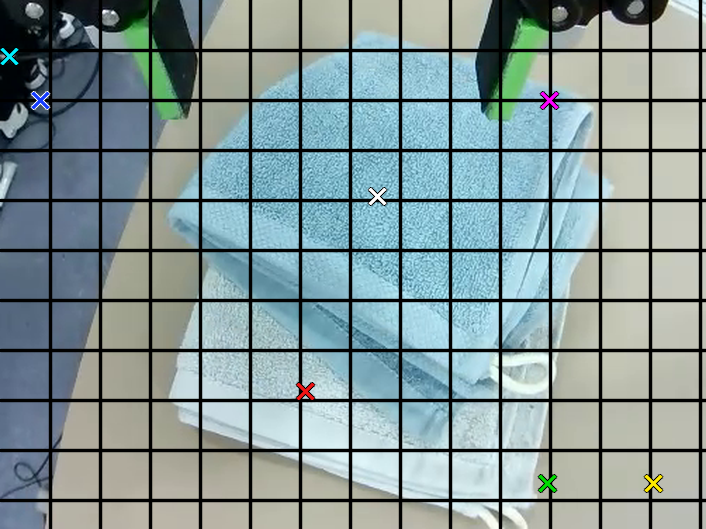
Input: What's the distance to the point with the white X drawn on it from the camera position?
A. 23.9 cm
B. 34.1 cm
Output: A
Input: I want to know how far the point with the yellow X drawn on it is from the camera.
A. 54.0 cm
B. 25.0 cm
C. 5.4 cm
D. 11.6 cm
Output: B
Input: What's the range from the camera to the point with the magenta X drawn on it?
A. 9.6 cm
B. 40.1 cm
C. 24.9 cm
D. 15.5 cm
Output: C
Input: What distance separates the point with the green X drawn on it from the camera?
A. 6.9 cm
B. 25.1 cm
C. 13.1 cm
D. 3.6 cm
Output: B
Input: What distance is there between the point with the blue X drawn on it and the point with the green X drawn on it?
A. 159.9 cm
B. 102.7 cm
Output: A
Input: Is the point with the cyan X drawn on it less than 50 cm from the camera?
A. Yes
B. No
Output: B
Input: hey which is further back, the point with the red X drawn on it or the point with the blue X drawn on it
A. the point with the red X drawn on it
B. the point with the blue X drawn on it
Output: B
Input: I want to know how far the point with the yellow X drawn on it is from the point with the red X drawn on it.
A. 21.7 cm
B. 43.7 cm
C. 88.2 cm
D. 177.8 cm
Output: A
